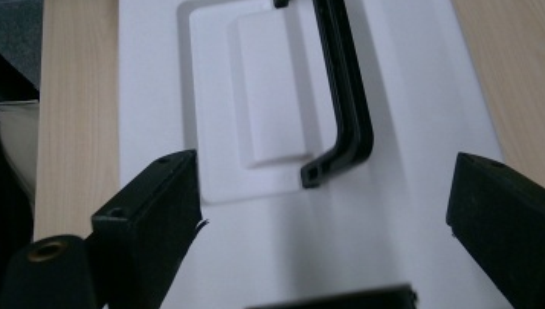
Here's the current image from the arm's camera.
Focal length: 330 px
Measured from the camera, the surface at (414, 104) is 6in away.
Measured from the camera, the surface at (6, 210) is 15in away.
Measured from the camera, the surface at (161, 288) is 3in away.
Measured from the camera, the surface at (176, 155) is 4in away.
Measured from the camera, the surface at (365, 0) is 7in away.
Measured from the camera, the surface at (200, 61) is 7in away.
